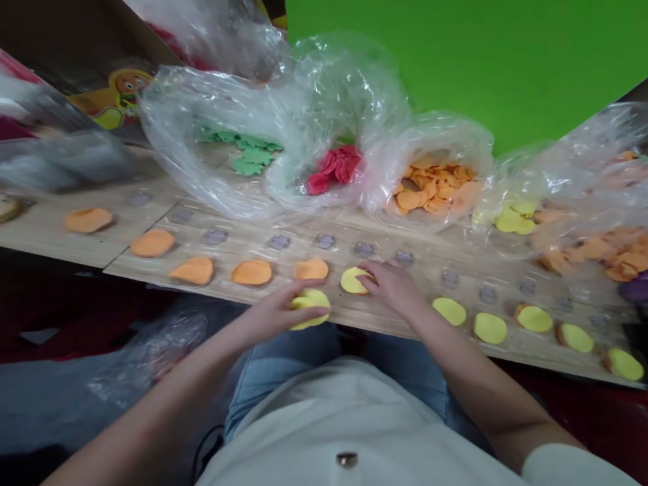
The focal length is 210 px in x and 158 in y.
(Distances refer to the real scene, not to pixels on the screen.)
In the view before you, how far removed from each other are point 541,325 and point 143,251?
2.403 ft

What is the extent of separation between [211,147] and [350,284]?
1.722ft

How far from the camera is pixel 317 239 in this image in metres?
0.439

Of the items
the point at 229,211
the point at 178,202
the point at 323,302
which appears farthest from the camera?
the point at 178,202

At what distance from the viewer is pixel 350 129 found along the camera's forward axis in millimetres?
415

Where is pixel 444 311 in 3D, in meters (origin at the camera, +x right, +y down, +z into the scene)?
(0.220, 0.165, 0.354)

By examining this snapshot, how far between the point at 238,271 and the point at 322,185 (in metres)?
0.290

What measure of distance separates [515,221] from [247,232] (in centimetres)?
63.3

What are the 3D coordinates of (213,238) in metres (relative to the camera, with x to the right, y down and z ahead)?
(-0.198, -0.012, 0.432)

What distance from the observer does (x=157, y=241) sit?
41.1 centimetres

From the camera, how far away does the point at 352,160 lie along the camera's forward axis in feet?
1.604

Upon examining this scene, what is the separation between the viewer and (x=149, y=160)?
50.4 centimetres

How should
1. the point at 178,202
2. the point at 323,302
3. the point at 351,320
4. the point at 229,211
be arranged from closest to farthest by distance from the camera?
the point at 323,302, the point at 351,320, the point at 229,211, the point at 178,202

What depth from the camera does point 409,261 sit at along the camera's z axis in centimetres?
41.5

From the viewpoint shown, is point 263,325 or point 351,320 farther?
point 351,320

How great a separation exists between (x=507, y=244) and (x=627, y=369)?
36.3 centimetres

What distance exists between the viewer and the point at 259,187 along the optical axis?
50.0 centimetres

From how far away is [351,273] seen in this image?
376 mm

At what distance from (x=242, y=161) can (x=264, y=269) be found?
34.2 cm

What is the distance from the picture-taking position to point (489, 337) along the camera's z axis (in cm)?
33.0

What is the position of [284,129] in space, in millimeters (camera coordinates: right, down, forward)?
(-70, -283, 412)

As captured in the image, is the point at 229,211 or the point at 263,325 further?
the point at 229,211
